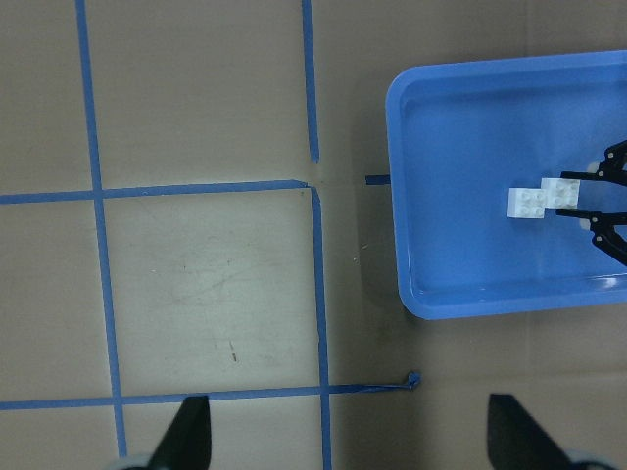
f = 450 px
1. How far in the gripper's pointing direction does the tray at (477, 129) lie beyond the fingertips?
14.0 inches
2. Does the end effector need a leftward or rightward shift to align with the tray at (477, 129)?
right
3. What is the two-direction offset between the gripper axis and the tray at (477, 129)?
right 6.5 inches, then up 5.5 inches
